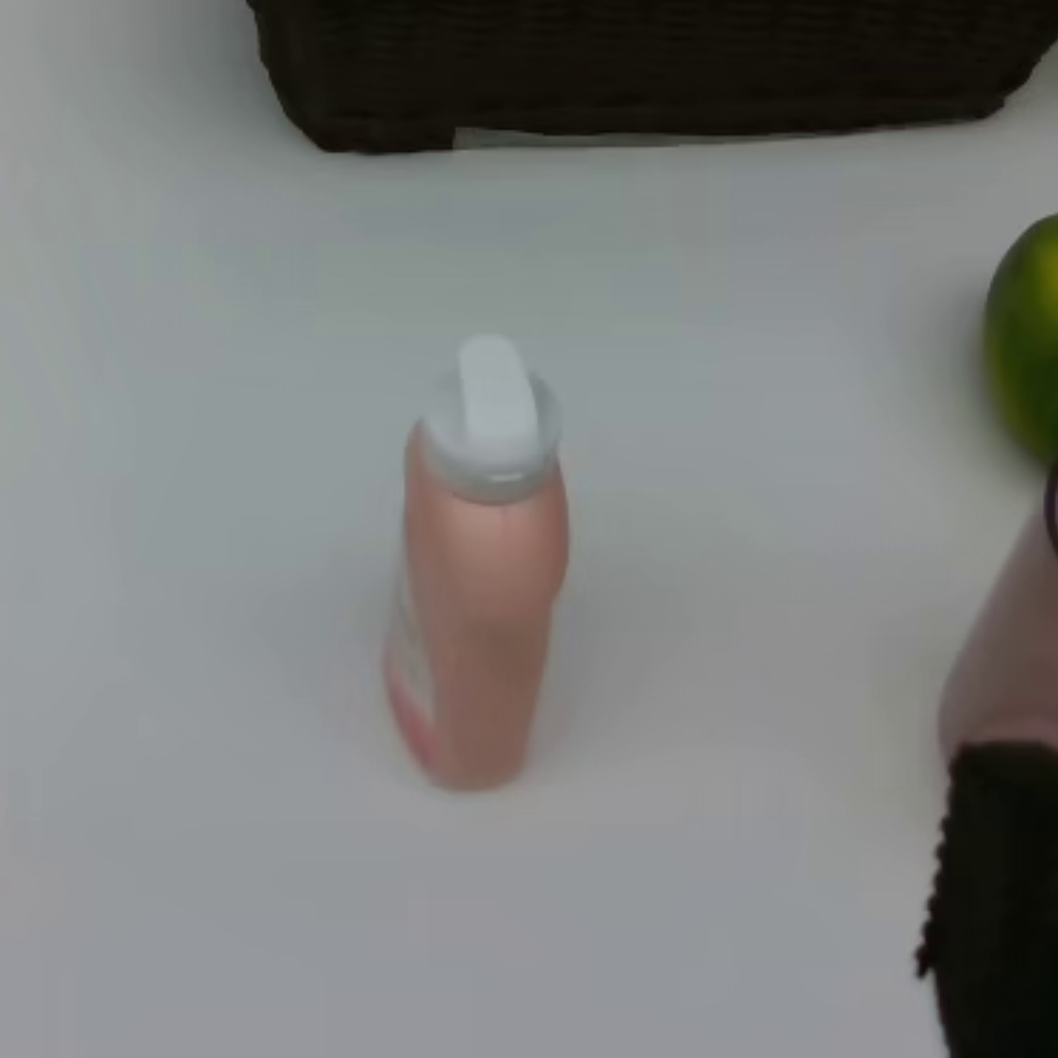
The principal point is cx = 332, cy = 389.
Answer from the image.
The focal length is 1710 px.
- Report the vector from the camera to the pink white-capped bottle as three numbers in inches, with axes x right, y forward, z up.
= [1.2, 13.5, -1.5]
